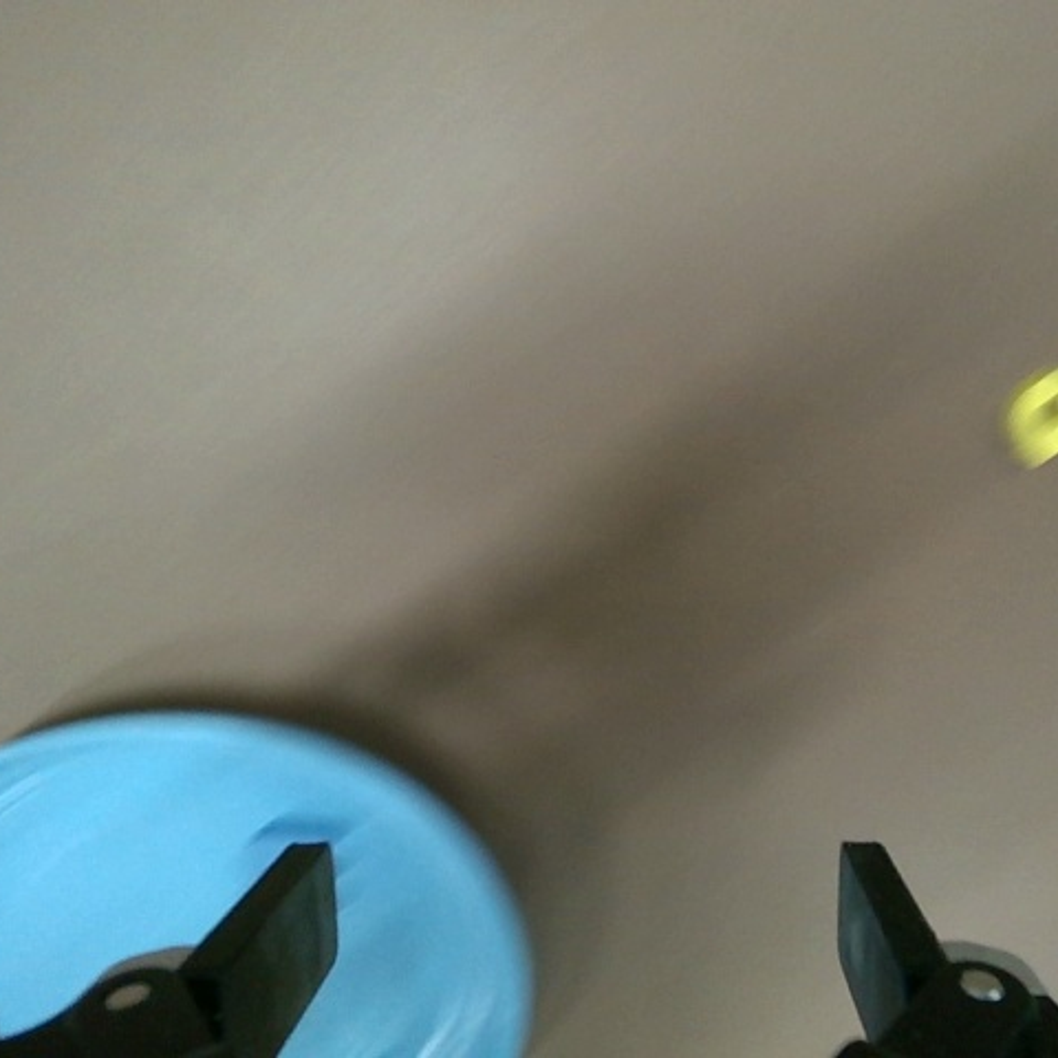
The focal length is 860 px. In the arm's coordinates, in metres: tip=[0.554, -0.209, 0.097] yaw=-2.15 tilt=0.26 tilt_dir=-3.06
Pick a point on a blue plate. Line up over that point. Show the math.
Blue plate: at (95, 843)
Going straight down, the gripper lands at: (554, 644)
Gap right in the picture ≈ -0.137 m
Gap up in the picture ≈ -0.047 m
Picture right, in the arm's axes = (cos(yaw), sin(yaw)) = (cos(-2.15), sin(-2.15)) = (-0.547, -0.837)
Picture up, in the arm's axes = (-sin(yaw), cos(yaw)) = (0.837, -0.547)
Move = gap right × picture right + gap up × picture up = -0.137 × (-0.547, -0.837) + (-0.047) × (0.837, -0.547) = (0.036, 0.140) m
Goal = tip + move = (0.554, -0.209) + (0.036, 0.140) = (0.590, -0.069) m
Length of the move = √(0.036² + 0.140²) = 0.145 m
Lined up to begin with (within 0.02 m)? 0.145 ≥ 0.02, so no
